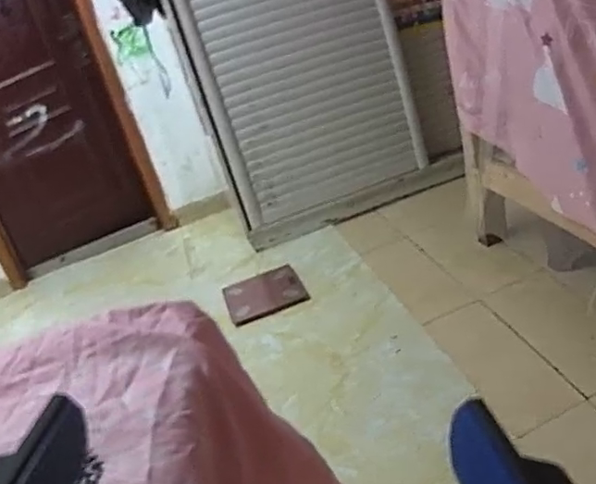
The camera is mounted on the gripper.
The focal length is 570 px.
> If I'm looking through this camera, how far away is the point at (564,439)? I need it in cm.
approx. 104.2 cm
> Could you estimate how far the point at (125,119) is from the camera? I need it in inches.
approx. 97.7 in
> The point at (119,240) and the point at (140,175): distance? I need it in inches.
approx. 13.5 in
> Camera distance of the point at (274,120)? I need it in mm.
approx. 2064 mm
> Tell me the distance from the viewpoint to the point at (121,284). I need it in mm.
approx. 2319 mm
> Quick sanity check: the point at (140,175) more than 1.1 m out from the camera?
yes
